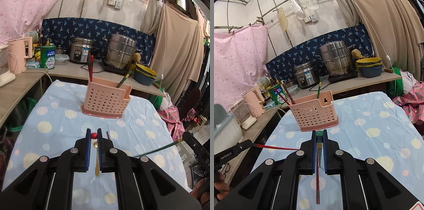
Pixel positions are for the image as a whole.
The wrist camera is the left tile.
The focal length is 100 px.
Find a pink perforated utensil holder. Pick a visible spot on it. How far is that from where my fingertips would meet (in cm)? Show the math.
Where the fingertips would meet: pixel (93, 131), depth ≈ 13.1 cm
Pink perforated utensil holder: pixel (106, 100), depth ≈ 38.0 cm
Forward = object depth - fingertip depth = 38.0 - 13.1 = 24.9 cm
Right of the fingertips ≈ 4.9 cm
Down from the fingertips ≈ -5.2 cm
Total distance = sqrt(forward^2 + right^2 + down^2) = sqrt(24.9^2 + 4.9^2 + (-5.2)^2) = 25.9 cm
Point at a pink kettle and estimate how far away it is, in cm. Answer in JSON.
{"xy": [20, 53], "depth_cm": 44.9}
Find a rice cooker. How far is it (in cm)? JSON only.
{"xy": [81, 51], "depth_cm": 81.8}
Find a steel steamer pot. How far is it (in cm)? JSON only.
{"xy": [119, 52], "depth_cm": 75.1}
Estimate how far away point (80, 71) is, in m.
0.754
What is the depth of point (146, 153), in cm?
30.9
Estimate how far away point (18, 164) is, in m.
0.187
